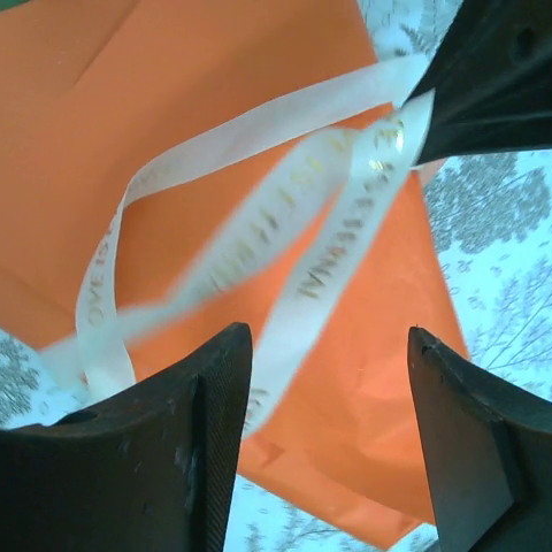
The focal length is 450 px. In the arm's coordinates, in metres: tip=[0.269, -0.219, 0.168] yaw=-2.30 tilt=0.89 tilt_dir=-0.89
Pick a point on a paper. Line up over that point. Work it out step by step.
Paper: pixel (191, 92)
Where the gripper would land: (307, 320)
Gap right in the image ≈ -0.057 m
Gap up in the image ≈ 0.122 m
Image right, in the arm's axes = (cos(yaw), sin(yaw)) = (cos(-2.30), sin(-2.30)) = (-0.666, -0.746)
Image up, in the arm's axes = (-sin(yaw), cos(yaw)) = (0.746, -0.666)
Move = gap right × image right + gap up × image up = -0.057 × (-0.666, -0.746) + 0.122 × (0.746, -0.666) = (0.129, -0.039) m
Target = tip + move = (0.269, -0.219) + (0.129, -0.039) = (0.398, -0.258) m
Distance to move = √(0.129² + (-0.039)²) = 0.135 m
Already lined up (within 0.02 m)? 0.135 ≥ 0.02, so no
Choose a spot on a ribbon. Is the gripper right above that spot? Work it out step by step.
Ribbon: pixel (294, 196)
Where the gripper would land: (307, 320)
Gap right in the image ≈ -0.009 m
Gap up in the image ≈ 0.049 m
Image right, in the arm's axes = (cos(yaw), sin(yaw)) = (cos(-2.30), sin(-2.30)) = (-0.666, -0.746)
Image up, in the arm's axes = (-sin(yaw), cos(yaw)) = (0.746, -0.666)
Move = gap right × image right + gap up × image up = -0.009 × (-0.666, -0.746) + 0.049 × (0.746, -0.666) = (0.043, -0.026) m
Target = tip + move = (0.269, -0.219) + (0.043, -0.026) = (0.312, -0.245) m
Distance to move = √(0.043² + (-0.026)²) = 0.050 m
Lined up (within 0.02 m)? 0.050 ≥ 0.02, so no
